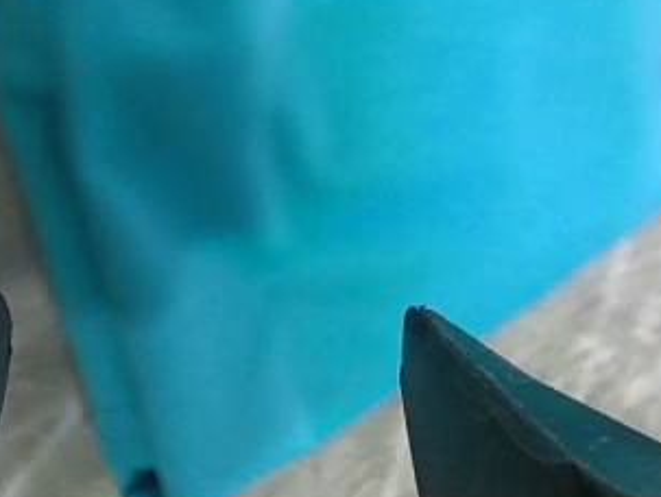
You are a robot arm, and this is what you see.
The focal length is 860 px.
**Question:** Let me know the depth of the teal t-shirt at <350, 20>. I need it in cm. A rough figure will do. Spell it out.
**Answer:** eighteen centimetres

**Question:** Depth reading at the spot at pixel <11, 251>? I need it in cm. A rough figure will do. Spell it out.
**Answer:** seventeen centimetres

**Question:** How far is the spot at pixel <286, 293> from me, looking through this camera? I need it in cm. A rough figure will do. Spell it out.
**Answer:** twenty centimetres

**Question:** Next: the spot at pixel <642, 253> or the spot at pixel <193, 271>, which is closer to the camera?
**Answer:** the spot at pixel <193, 271>

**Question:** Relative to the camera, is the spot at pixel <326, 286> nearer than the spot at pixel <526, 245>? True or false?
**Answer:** true

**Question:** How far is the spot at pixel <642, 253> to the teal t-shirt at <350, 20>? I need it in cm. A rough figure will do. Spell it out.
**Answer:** twenty-one centimetres

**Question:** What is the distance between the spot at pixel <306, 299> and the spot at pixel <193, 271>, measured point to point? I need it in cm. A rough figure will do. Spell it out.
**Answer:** three centimetres

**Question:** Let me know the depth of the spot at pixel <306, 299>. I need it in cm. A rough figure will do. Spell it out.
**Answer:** twenty centimetres

